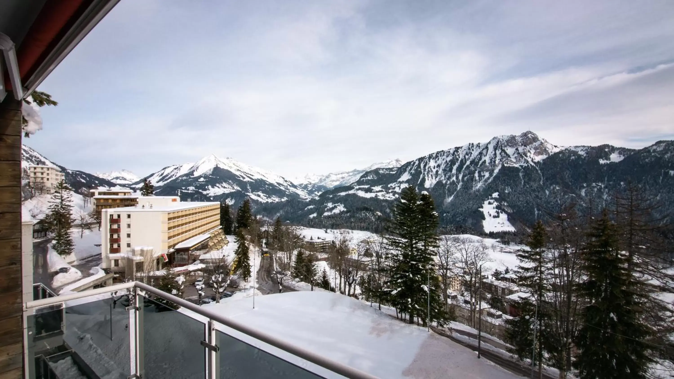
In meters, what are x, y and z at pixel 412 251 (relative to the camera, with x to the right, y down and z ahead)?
(5.00, 4.15, 19.28)

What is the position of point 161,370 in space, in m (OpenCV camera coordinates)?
(-1.35, 1.40, 2.24)

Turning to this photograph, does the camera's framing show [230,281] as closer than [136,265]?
No

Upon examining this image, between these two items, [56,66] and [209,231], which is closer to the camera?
[56,66]

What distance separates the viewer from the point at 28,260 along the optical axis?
4.25 meters

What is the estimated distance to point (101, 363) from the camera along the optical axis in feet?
8.45

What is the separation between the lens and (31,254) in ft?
15.2

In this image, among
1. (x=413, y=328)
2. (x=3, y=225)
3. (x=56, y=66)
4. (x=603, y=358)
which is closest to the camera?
(x=56, y=66)

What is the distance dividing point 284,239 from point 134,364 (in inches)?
1432

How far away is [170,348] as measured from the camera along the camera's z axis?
7.31 ft

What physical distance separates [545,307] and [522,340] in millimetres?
2223

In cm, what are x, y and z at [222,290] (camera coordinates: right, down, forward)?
(-945, 836, 2402)

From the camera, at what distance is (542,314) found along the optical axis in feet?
45.1

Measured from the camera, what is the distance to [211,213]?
157 ft

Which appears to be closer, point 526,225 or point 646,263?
point 646,263

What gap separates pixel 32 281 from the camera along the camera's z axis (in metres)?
4.52

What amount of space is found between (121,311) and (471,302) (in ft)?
81.2

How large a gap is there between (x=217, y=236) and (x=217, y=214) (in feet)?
25.1

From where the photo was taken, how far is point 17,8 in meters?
1.08

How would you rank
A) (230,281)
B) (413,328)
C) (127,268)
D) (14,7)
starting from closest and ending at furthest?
(14,7), (413,328), (127,268), (230,281)

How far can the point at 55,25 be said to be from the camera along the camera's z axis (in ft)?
3.61

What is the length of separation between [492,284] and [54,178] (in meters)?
101

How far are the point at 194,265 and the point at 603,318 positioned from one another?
31.7m
